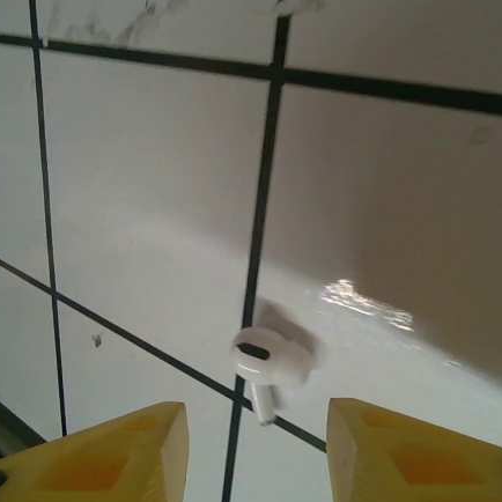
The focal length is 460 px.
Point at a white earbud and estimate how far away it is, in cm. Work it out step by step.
Location: (266, 359)
Edges: (232, 344), (284, 387)
Apparent span = sqrt((284 - 232)**2 + (387 - 344)**2) = 67 px
Actual span ~ 1.9 cm
Depth = focal length * actual span / apparent span = 460 * 1.9 / 67 = 13.0 cm
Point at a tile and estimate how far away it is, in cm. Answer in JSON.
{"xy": [112, 377], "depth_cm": 19.0}
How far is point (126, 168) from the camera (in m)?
0.150
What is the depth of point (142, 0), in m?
0.127
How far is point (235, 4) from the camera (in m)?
0.112
